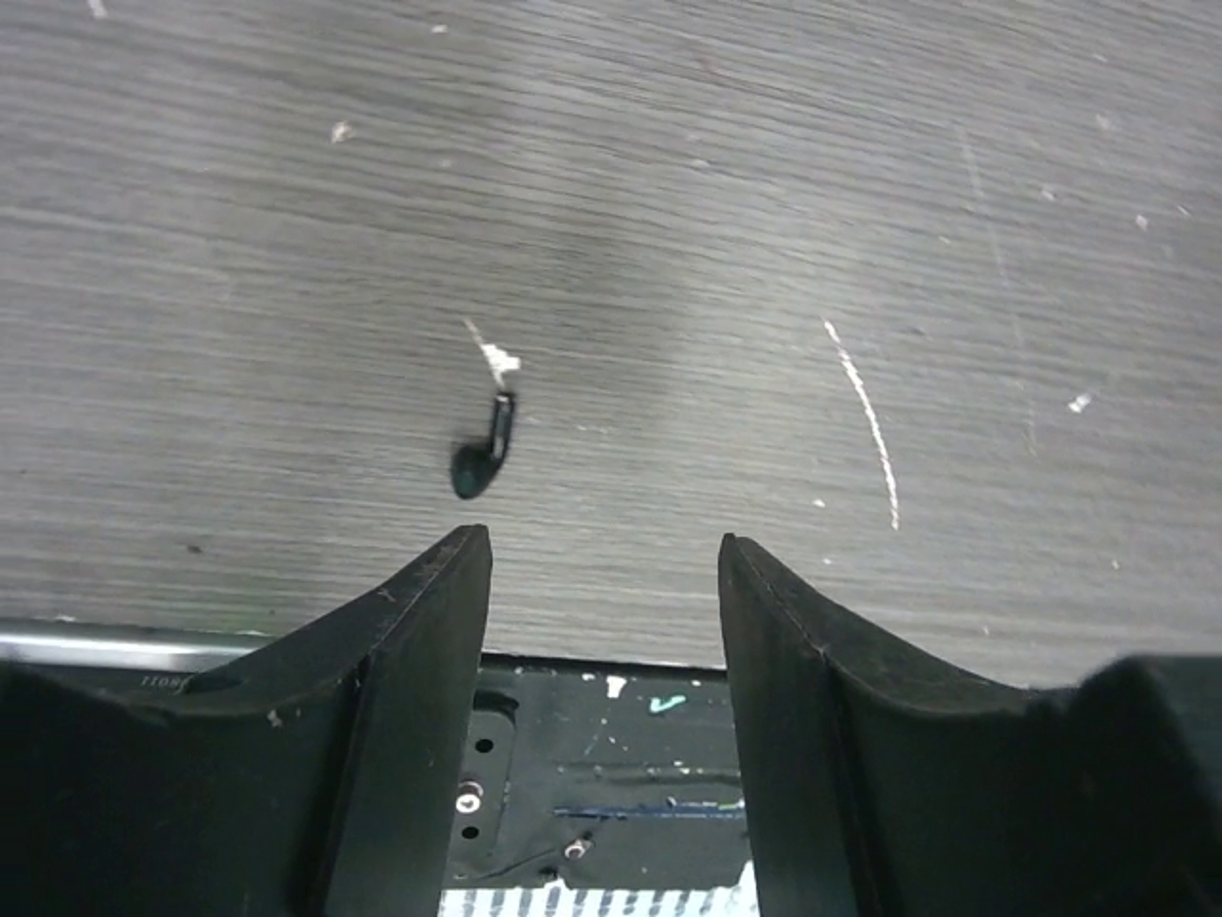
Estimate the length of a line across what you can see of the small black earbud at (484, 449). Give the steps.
Real size ~ 2.8 cm
Edges: (455, 489), (515, 410)
Apparent size = sqrt((515 - 455)**2 + (489 - 410)**2) = 99 px
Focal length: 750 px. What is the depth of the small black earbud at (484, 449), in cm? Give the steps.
Depth = focal length * real size / apparent size = 750 * 2.8 / 99 = 21.2 cm
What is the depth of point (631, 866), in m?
0.291
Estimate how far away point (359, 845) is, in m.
0.073
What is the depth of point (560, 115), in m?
0.188
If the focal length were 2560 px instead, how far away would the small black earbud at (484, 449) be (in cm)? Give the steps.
Depth = focal length * real size / apparent size = 2560 * 2.8 / 99 = 72.4 cm
